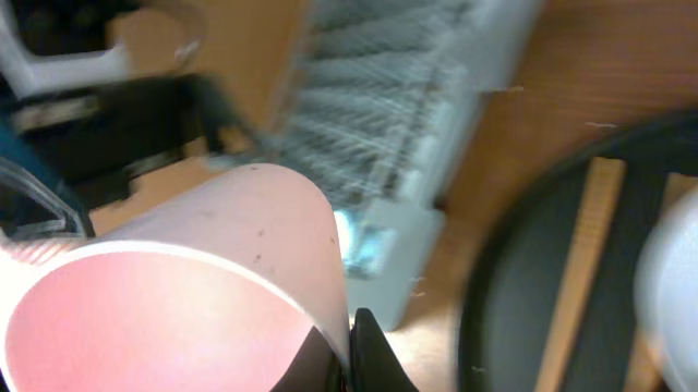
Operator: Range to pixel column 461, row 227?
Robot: Close to 15.7 inches.
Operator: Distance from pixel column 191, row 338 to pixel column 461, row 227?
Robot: 13.3 inches or so.
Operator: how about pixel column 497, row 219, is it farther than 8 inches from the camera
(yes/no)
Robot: Yes
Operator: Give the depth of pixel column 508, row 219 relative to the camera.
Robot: About 13.1 inches from the camera.
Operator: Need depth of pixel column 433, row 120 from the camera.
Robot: Maybe 15.1 inches.
